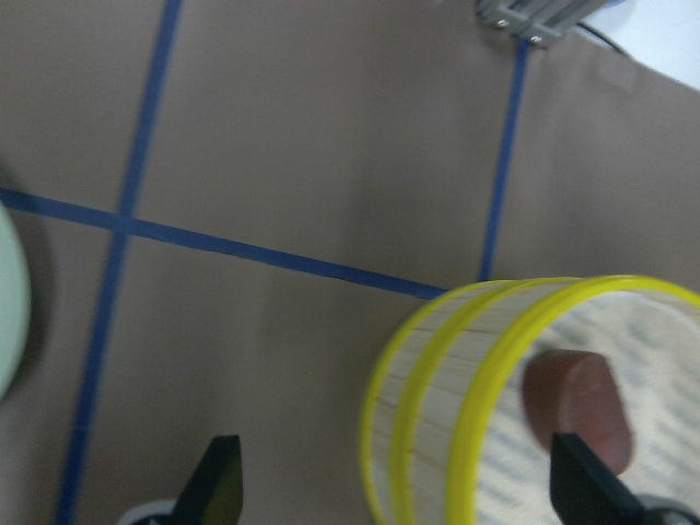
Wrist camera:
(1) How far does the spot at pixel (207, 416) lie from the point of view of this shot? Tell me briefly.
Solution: It's roughly 0.306 meters from the lens.
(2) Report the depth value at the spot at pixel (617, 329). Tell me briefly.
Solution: The camera is 0.301 meters from the spot at pixel (617, 329).
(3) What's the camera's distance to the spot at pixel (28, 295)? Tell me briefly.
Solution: The spot at pixel (28, 295) sits about 0.278 meters away.
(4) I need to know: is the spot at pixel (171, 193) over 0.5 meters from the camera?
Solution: No.
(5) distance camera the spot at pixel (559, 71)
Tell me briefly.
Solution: Approximately 0.416 meters.
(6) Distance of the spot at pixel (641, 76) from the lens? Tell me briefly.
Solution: Close to 0.448 meters.
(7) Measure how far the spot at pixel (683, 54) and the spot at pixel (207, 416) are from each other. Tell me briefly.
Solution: About 0.528 meters.
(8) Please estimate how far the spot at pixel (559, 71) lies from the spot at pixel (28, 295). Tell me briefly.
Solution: That's roughly 0.413 meters.
